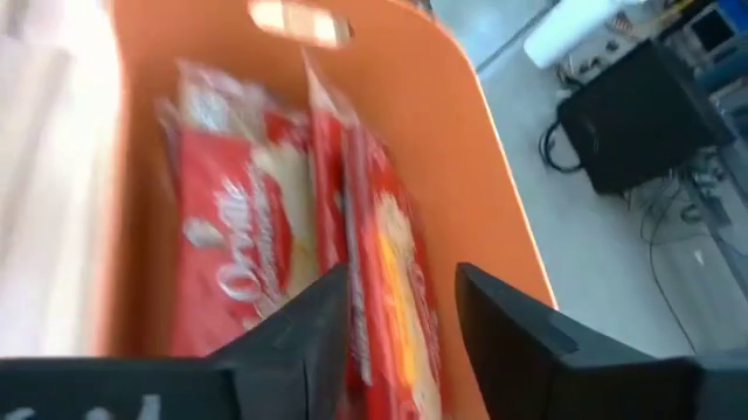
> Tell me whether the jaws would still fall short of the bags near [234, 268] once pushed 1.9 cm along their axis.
yes
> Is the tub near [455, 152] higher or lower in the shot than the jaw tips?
higher
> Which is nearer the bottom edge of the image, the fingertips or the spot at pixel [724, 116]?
the fingertips
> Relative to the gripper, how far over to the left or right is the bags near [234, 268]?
left by 7.0 cm
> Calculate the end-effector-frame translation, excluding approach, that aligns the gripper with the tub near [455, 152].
right by 3.7 cm, up by 1.1 cm
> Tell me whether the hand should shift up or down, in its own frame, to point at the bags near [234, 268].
down
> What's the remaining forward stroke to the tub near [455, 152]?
12.0 cm
